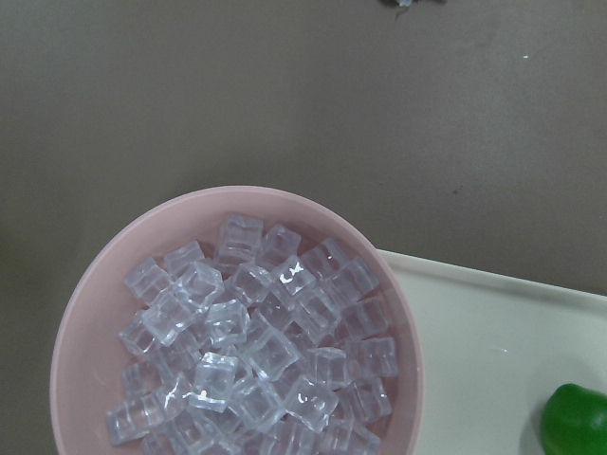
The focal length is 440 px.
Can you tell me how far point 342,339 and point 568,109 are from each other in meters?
0.242

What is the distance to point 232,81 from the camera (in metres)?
0.377

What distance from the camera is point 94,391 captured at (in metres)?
0.260

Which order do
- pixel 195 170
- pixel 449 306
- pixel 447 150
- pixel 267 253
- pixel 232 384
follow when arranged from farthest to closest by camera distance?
pixel 195 170, pixel 447 150, pixel 449 306, pixel 267 253, pixel 232 384

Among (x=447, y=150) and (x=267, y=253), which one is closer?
(x=267, y=253)

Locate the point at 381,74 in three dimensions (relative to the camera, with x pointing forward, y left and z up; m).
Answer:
(0.356, -0.063, 0.123)

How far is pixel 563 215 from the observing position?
0.310 m

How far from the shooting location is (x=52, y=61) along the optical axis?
41.4 cm

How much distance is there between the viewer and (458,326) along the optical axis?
30.4 cm

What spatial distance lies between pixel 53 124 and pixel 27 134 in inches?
1.05

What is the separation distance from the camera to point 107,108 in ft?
1.289

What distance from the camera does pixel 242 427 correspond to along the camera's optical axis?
0.252m

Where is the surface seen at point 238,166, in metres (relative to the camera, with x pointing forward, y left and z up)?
(0.360, 0.054, 0.049)

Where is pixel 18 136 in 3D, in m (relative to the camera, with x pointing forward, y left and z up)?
(0.403, 0.264, 0.083)

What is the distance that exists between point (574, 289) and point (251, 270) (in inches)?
8.63

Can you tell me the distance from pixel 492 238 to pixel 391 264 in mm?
75

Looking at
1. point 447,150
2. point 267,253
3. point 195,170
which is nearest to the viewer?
point 267,253

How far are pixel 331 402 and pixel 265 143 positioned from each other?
0.207 m

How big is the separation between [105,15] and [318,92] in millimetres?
225

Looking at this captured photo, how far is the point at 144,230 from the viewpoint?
257 mm

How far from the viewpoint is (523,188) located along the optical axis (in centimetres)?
31.9

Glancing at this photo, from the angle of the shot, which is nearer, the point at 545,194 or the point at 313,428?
the point at 313,428
